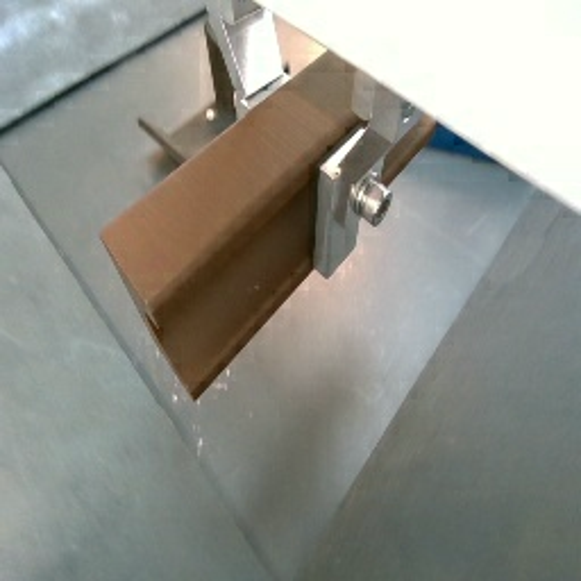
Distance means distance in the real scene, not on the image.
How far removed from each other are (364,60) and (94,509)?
0.191 metres

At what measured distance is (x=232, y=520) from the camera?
0.210 metres

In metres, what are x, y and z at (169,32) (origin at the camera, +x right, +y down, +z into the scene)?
(-0.171, -0.288, 0.524)

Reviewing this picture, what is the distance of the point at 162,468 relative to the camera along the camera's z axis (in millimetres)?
211

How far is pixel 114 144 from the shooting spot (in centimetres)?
40.8

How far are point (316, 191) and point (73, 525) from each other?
16.1 centimetres

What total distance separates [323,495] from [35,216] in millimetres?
347

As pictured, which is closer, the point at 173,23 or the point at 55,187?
the point at 55,187

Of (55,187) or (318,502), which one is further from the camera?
(55,187)

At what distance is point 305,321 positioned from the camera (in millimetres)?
285

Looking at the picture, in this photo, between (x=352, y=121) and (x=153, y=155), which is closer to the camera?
(x=352, y=121)

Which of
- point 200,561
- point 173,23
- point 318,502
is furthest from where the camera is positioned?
point 173,23

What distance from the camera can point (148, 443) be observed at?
0.219m

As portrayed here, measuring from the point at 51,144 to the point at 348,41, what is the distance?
45.4 centimetres

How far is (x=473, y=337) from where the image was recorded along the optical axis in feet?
0.790

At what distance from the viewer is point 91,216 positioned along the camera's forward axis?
1.165 feet

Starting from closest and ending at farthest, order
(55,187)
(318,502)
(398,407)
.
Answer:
(318,502)
(398,407)
(55,187)

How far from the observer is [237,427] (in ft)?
0.815

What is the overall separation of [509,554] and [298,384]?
0.488 ft

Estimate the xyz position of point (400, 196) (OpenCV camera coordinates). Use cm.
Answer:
(11.4, -6.9, 34.4)

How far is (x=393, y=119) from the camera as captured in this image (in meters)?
0.103

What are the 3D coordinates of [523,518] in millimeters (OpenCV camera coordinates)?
(96, 69, 141)

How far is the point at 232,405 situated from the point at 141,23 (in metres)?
0.456
